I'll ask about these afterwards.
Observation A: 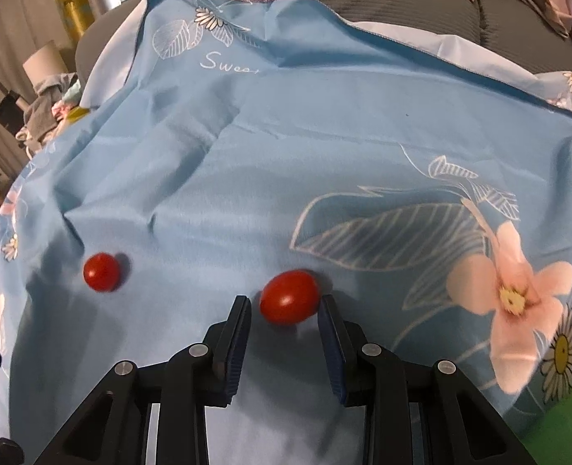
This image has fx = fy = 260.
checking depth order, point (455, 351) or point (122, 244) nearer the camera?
Point (455, 351).

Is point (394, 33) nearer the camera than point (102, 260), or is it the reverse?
Point (102, 260).

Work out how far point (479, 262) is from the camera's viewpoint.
9.3 cm.

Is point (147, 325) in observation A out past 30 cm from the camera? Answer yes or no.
No.

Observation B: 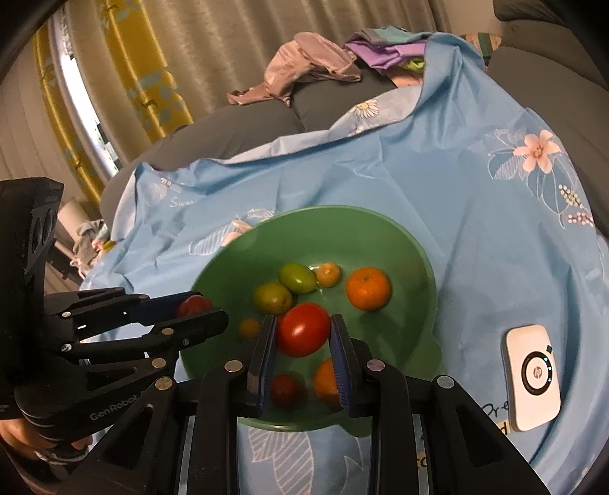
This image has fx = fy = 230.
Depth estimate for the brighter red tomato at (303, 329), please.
10.6 cm.

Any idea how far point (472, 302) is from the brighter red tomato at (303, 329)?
19.0 cm.

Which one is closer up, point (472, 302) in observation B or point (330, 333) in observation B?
Point (330, 333) in observation B.

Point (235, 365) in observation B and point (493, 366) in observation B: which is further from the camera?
Point (493, 366) in observation B.

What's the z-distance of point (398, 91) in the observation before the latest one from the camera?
23.1 cm.

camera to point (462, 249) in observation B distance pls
23.5 cm.

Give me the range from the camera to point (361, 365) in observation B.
8.0 cm.

